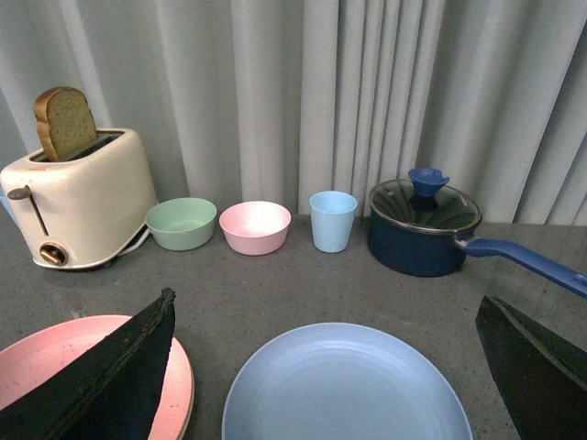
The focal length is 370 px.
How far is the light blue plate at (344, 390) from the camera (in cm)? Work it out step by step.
True size ≈ 21.0 cm
Edges: (234, 381), (448, 381)
Size in pixels = 448 - 234 = 214 px
Depth = focal length × true size / size in pixels = 370 × 21.0 / 214 = 36.3 cm
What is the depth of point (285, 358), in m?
0.398
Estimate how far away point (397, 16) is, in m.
0.507
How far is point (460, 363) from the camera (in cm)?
41.0
